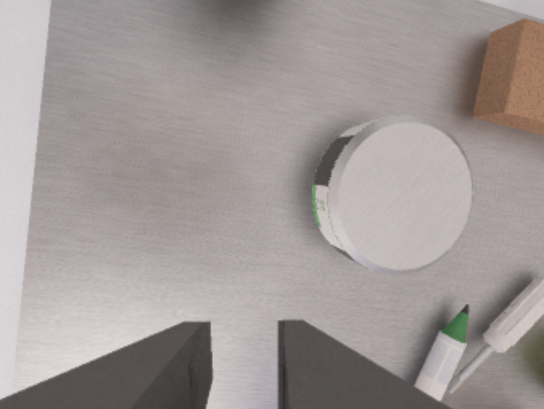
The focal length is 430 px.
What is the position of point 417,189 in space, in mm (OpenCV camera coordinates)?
(76, -8, 225)

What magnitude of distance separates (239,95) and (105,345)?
5.99 inches

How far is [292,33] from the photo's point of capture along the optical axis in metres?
0.239

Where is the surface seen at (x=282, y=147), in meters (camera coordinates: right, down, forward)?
(0.006, -0.032, 0.244)

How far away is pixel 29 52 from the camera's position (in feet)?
0.708

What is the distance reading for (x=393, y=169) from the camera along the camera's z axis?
221 millimetres

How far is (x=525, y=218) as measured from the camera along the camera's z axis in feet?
0.928

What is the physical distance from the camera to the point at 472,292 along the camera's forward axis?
0.279 meters

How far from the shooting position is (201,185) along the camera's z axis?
236mm

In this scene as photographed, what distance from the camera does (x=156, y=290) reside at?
0.236 metres

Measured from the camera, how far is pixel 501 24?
10.47 inches
